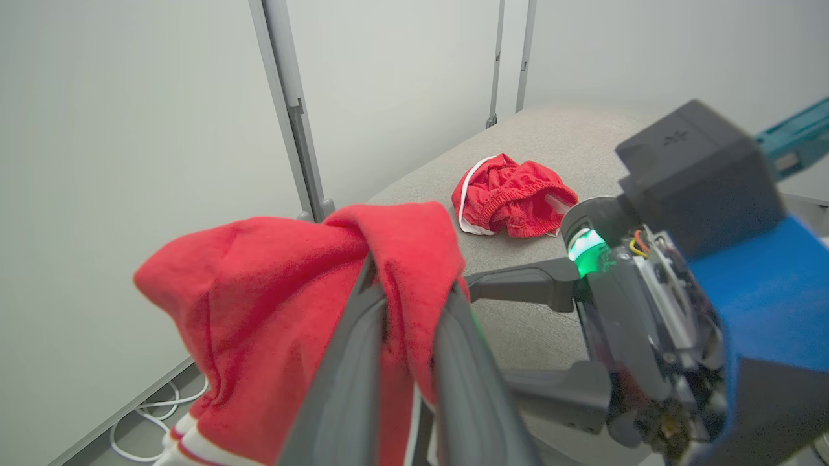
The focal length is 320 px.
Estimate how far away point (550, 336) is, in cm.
37.1
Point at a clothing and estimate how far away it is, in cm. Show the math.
Pixel: (510, 195)
Endpoints: (453, 191), (577, 200)
Size in the image = sqrt((577 - 453)**2 + (200 - 191)**2) = 124 px
Actual size ~ 17.6 cm
Depth = focal length * actual size / size in the image = 320 * 17.6 / 124 = 45.4 cm
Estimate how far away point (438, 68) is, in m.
1.057
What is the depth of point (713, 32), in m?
0.923
